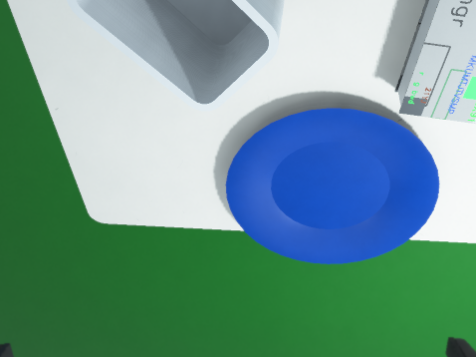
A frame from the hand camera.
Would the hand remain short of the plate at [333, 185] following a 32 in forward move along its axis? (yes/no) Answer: no
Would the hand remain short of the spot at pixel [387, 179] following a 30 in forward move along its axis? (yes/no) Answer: no
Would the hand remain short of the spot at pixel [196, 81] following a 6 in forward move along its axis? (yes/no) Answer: yes
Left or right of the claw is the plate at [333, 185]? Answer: Relative to the gripper, the plate at [333, 185] is on the right.
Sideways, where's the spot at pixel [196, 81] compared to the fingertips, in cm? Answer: With respect to the gripper tips, the lateral displacement of the spot at pixel [196, 81] is 3.5 cm to the left.
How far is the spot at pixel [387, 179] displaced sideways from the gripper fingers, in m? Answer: The lateral shift required before the jaws line up with the spot at pixel [387, 179] is 0.129 m to the right.
